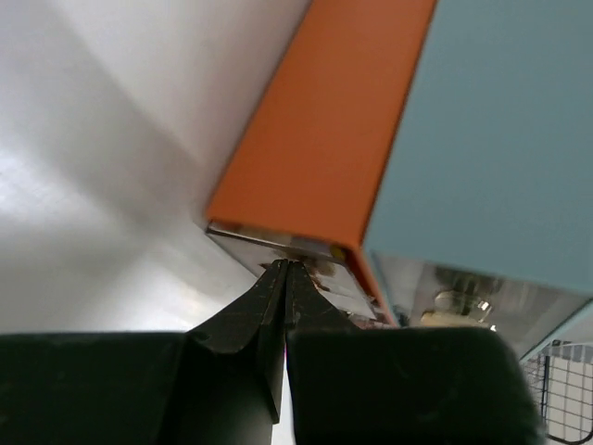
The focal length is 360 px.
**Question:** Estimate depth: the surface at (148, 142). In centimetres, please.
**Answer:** The camera is 13.7 centimetres from the surface at (148, 142).

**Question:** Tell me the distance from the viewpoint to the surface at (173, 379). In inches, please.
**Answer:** About 1.3 inches from the camera.

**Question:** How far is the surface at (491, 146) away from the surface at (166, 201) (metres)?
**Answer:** They're about 0.128 metres apart.

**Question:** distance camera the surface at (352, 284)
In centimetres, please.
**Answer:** Close to 16.1 centimetres.

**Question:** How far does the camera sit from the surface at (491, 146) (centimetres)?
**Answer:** Close to 13.0 centimetres.

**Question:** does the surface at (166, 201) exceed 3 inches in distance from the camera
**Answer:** yes

